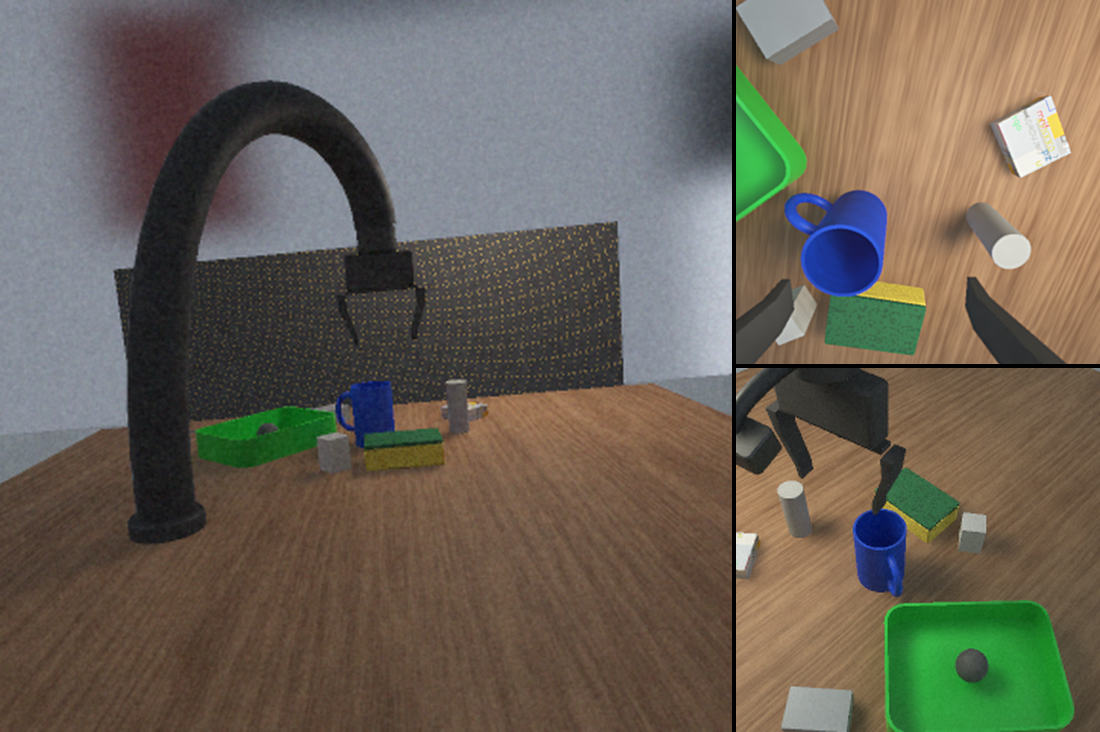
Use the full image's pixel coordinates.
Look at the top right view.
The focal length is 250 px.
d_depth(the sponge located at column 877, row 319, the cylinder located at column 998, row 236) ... 2.5 in
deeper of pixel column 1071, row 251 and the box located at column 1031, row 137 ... pixel column 1071, row 251
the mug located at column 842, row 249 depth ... 10.7 in
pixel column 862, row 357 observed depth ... 13.8 in
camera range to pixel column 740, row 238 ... 11.5 in
